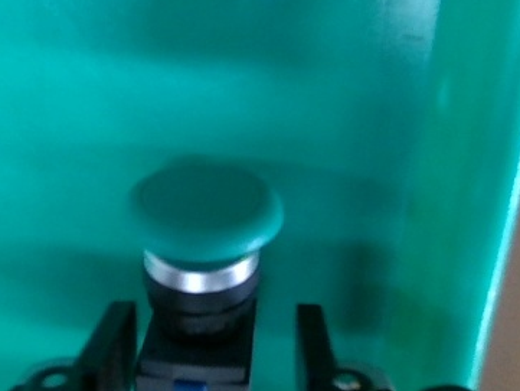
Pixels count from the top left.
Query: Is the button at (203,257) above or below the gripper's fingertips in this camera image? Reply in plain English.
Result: In the camera image, the button at (203,257) is above the gripper's fingertips.
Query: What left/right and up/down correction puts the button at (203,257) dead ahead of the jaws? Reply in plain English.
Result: The sideways and vertical offset from the gripper's axis to the button at (203,257) is 0.1 inches to the left and 1.3 inches up.
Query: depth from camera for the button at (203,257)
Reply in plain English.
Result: Relative to the camera, the button at (203,257) sits at a depth of 5.3 inches.
